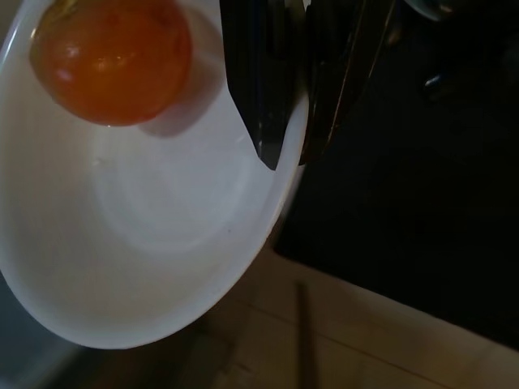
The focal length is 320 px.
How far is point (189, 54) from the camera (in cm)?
12.7
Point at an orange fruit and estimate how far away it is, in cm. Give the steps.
Position in the image: (112, 61)
Opposite edges: (30, 62), (191, 62)
Size in the image = 191 - 30 = 161 px
Physical size ~ 5.7 cm
Distance from the camera = focal length * physical size / size in the image = 320 * 5.7 / 161 = 11.3 cm
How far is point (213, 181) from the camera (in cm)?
13.3
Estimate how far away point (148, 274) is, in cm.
12.9
